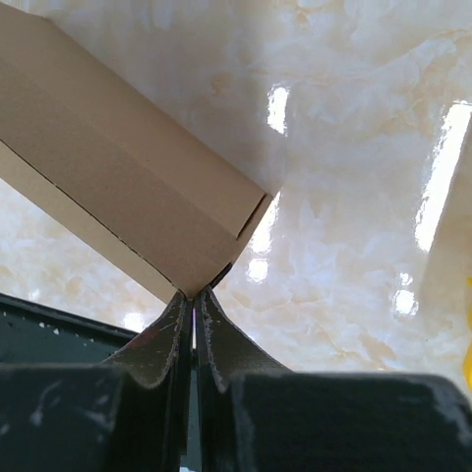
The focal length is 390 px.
If this photo were printed as a transparency, would the cardboard at <6, 86> appear on the left or right when viewed face-up?
Answer:
left
Which half, bottom or top, does the cardboard at <6, 86> occupy after the frame is given a three-quarter turn clockwise?
Answer:
bottom
